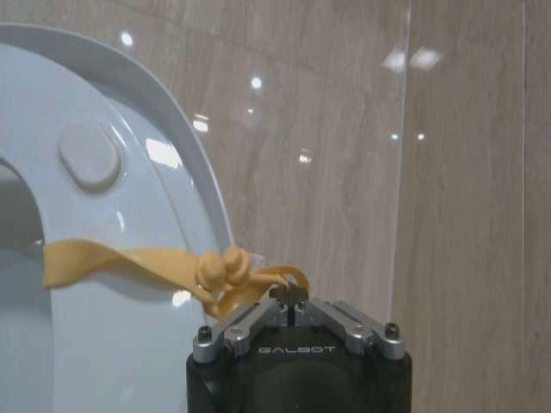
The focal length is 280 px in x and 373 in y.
Need depth of the surface at (388,205) from the camera. In centimetres, please. A rough figure will do. Number only. 55
So how far away from us is the surface at (256,20) in this picture in centimetres? A rough figure will do. Number only. 58
Which is the more distant of the surface at (163,77) and the surface at (444,386)? surface at (163,77)
So how far away from us is the surface at (85,105) in this picture in centimetres? A rough figure will do. Number only. 18
Give the depth of the surface at (498,168) relative to the camera. In centimetres, please. A rough figure will do. Number only. 39
How far back from the lens is the surface at (135,217) in centimetres? A rough figure will do. Number only. 17
distance from the surface at (388,205) to the surface at (163,77) in centimetres? A rough figure will do. Number only. 47
